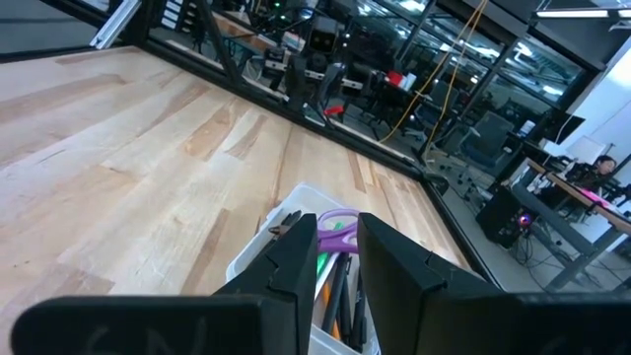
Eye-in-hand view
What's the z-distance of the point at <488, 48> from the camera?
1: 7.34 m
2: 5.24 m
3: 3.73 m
3
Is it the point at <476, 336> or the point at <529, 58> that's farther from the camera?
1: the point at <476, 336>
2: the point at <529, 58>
2
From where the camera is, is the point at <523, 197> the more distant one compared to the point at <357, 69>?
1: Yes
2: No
1
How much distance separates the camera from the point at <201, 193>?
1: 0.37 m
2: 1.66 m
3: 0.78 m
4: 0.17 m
1
